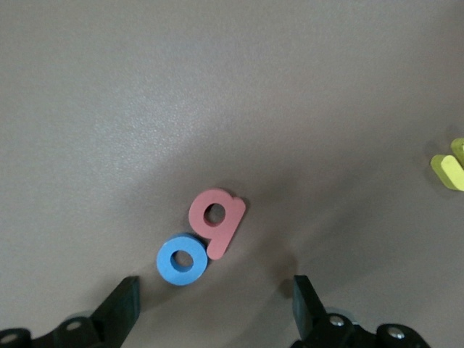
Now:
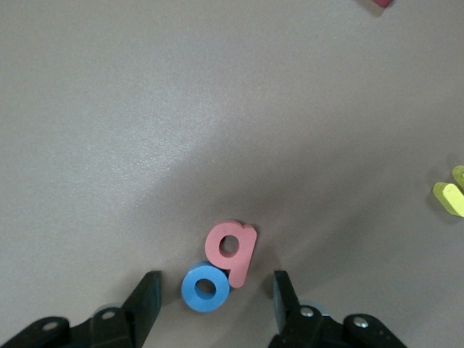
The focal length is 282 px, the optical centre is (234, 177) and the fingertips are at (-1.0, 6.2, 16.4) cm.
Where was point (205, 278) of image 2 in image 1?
[182, 250]
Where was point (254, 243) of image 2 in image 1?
[241, 215]
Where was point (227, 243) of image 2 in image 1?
[213, 211]
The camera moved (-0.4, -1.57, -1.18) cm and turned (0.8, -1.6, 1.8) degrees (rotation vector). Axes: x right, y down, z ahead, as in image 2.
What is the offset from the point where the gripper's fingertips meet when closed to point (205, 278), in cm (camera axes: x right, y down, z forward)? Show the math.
Match in image 1: (182, 250)
Lens distortion: small
With the camera's turn undone = (182, 250) rotated by (-0.8, 1.6, -1.8) degrees = (192, 255)
Parallax in y = 255 − 278 = -23 px
Pixels from centre = 255 − 177 = 78 px
Depth = (focal length × move down − pixels from centre × move ahead) / parallax = (282 × (-1.57) − 78 × (-1.18)) / (-23) = (-442.74 − (-92.04)) / (-23) = -350.7 / (-23) = 15.2 cm
Right of the camera = (x − centre x) × depth / focal length = (205 − 234) × 15.2 / 282 = -1.6 cm
Down from the camera = (y − centre y) × depth / focal length = (278 − 177) × 15.2 / 282 = 5.4 cm
From the fingertips = (right, down, depth) − fingertips = (-1.6, 5.4, 15.2) − (-1.0, 6.2, 16.4) = (-0.6, -0.8, -1.2) cm
Between the fingers? yes
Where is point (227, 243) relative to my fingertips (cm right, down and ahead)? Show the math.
Match in image 1: (213, 211)
Lens distortion: small
With the camera's turn undone = (213, 211) rotated by (-0.8, 1.6, -1.8) degrees = (222, 215)
Parallax in y = 215 − 243 = -28 px
Pixels from centre = 215 − 177 = 38 px
Depth = (focal length × move down − pixels from centre × move ahead) / parallax = (282 × (-1.57) − 38 × (-1.18)) / (-28) = (-442.74 − (-44.84)) / (-28) = -397.9 / (-28) = 14.2 cm
Right of the camera = (x − centre x) × depth / focal length = (227 − 234) × 14.2 / 282 = -0.4 cm
Down from the camera = (y − centre y) × depth / focal length = (243 − 177) × 14.2 / 282 = 3.3 cm
From the fingertips = (right, down, depth) − fingertips = (-0.4, 3.3, 14.2) − (-1.0, 6.2, 16.4) = (0.6, -2.9, -2.2) cm
Between the fingers? no
